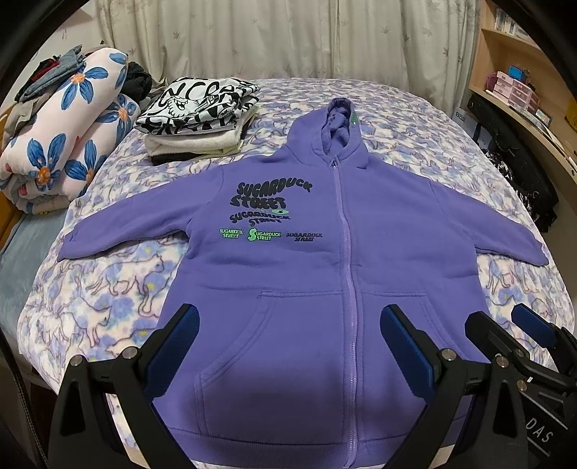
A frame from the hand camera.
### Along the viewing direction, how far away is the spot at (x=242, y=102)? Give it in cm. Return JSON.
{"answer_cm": 52.8}

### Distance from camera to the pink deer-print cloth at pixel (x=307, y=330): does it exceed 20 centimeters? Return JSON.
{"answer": null}

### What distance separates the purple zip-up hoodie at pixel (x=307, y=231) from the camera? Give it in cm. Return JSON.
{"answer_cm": 33.3}

